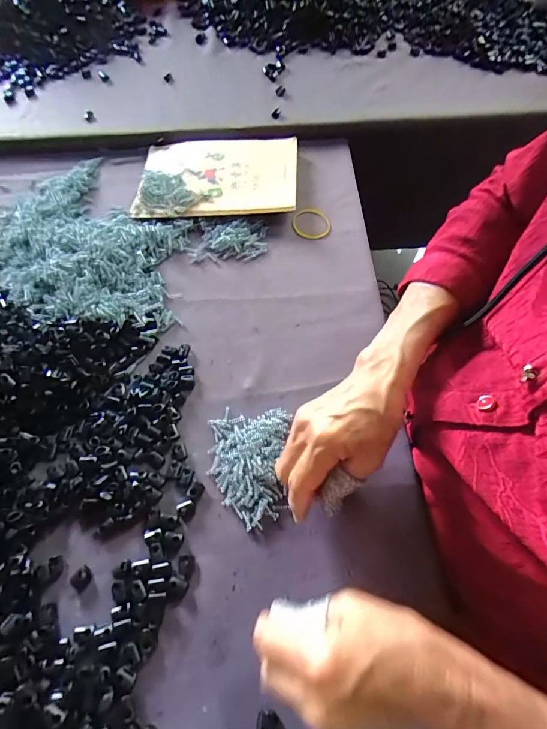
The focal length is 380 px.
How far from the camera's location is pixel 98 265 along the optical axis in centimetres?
43.1

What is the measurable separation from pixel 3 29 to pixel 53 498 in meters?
0.797

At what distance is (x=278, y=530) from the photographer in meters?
0.316

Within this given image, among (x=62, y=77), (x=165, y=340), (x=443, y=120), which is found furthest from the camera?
(x=62, y=77)

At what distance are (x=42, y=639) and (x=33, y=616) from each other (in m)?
0.018

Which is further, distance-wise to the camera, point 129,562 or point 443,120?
point 443,120

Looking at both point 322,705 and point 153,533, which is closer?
point 322,705

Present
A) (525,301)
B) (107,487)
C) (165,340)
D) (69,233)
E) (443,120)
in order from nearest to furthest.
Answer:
1. (525,301)
2. (107,487)
3. (165,340)
4. (69,233)
5. (443,120)

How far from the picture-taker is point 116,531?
1.042 feet

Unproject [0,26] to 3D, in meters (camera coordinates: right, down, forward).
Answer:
(-0.467, -0.578, 0.651)

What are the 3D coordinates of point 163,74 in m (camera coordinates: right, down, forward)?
(-0.185, -0.486, 0.639)

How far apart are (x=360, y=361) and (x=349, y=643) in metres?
0.190

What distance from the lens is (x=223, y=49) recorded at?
65.6cm

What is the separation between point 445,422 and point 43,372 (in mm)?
353

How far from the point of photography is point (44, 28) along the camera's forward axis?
64.4 cm

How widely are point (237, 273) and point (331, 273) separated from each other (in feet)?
0.359

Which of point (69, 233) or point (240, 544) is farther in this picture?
point (69, 233)

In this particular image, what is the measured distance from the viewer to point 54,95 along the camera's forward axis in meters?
0.623

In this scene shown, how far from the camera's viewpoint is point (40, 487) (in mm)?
336

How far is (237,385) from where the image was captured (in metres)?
0.378

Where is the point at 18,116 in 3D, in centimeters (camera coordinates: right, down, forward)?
(-40.2, -39.1, 60.0)

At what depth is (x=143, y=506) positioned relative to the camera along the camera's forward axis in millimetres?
325

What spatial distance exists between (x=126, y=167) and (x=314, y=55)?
36.8cm
